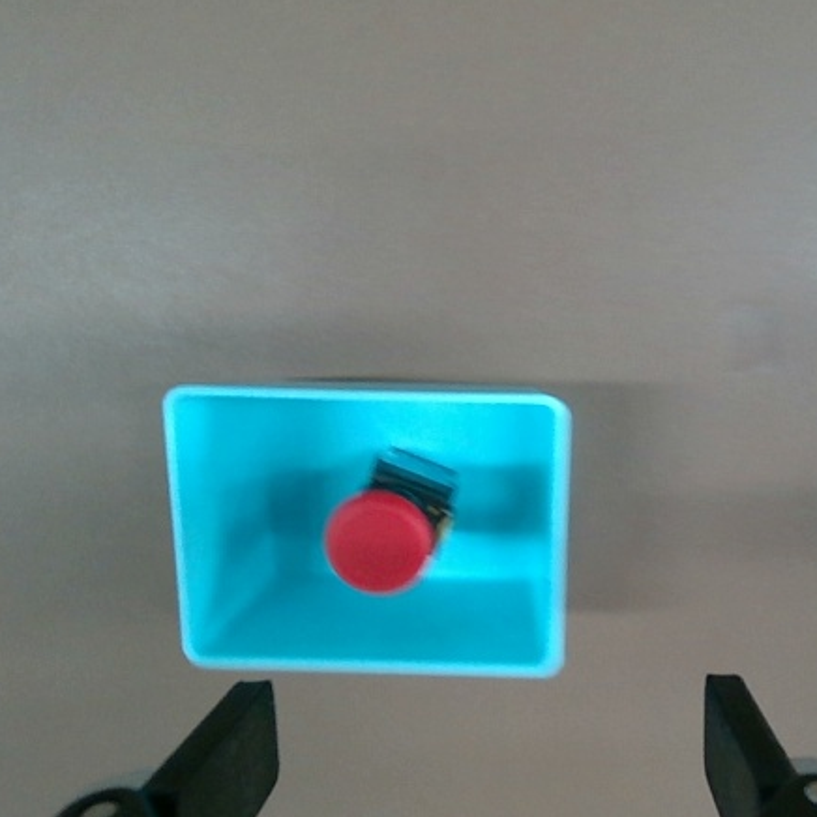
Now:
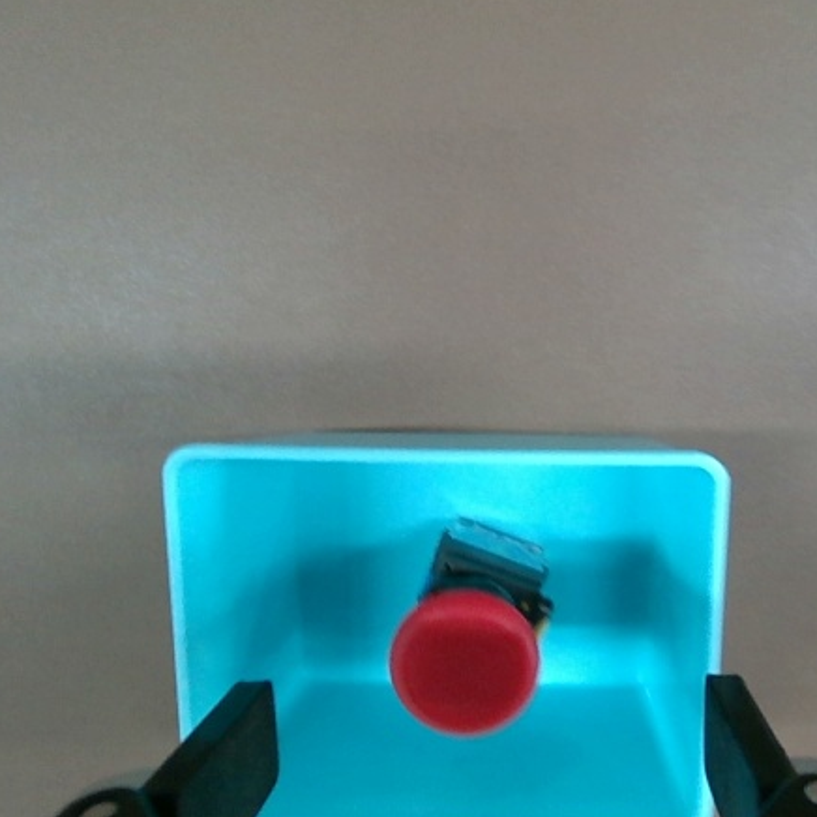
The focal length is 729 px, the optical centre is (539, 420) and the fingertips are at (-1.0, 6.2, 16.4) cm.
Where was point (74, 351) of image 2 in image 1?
[92, 315]
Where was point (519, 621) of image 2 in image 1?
[418, 515]
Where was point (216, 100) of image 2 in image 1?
[203, 119]
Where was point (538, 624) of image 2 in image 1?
[441, 523]
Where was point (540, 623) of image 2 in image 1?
[443, 522]
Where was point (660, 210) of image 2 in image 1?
[548, 209]
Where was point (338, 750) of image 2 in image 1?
[296, 616]
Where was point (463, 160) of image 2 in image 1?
[396, 168]
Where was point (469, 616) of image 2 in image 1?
[378, 508]
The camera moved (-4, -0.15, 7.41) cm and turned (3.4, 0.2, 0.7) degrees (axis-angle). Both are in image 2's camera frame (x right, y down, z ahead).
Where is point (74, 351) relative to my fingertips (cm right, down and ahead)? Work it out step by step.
Same point in image 1: (92, 315)
Lens distortion: small
Corrected for the turn = (92, 315) rotated by (-3.4, -0.2, -0.7) degrees = (90, 364)
Disparity in x = 90 - 74 = 16 px
Pixels from centre = 90 - 539 = -449 px
Depth = (focal length × move right - pixels from centre × move ahead) / disparity = (729 × (-4) - (-449) × 7.41) / 16 = (-2916 - (-3327.09)) / 16 = 411.09 / 16 = 25.7 cm
Right of the camera ≈ -16.7 cm
Down from the camera ≈ -2.5 cm
Offset = (right, down, depth) - fingertips = (-16.7, -2.5, 25.7) - (-1.0, 6.2, 16.4) = (-15.7, -8.7, 9.3) cm
Is that point where the fingertips would close? no
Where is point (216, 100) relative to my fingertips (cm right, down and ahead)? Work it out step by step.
Same point in image 1: (203, 119)
Lens distortion: small
Corrected for the turn = (203, 119) rotated by (-3.4, -0.2, -0.7) degrees = (204, 172)
Disparity in y = 172 - 100 = 72 px
Pixels from centre = 172 - 420 = -248 px
Depth = (focal length × move down - pixels from centre × move ahead) / disparity = (729 × (-0.15) - (-248) × 7.41) / 72 = (-109.35 - (-1837.68)) / 72 = 1728.33 / 72 = 24.0 cm
Right of the camera ≈ -10.8 cm
Down from the camera ≈ -10.7 cm
Offset = (right, down, depth) - fingertips = (-10.8, -10.7, 24.0) - (-1.0, 6.2, 16.4) = (-9.8, -16.9, 7.6) cm
Is that point where the fingertips would close? no
